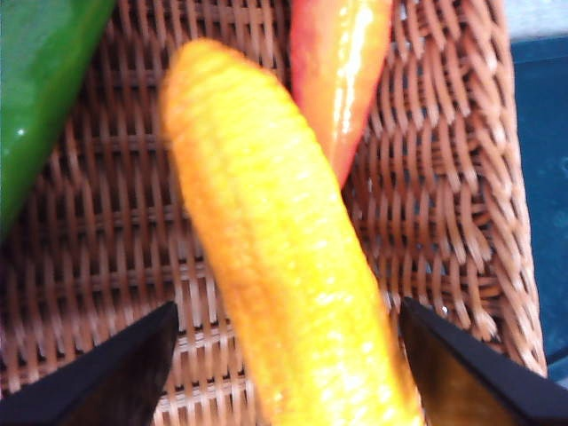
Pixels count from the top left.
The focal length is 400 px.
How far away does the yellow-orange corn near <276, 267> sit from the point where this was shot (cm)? Somewhere near 11.2 cm.
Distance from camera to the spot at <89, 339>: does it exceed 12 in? No
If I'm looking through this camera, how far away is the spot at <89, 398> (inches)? Maybe 3.1 in.
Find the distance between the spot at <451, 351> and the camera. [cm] Looks like 8.9 cm.
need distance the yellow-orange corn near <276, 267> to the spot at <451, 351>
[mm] It's about 48 mm.
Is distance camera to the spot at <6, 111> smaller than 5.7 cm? No
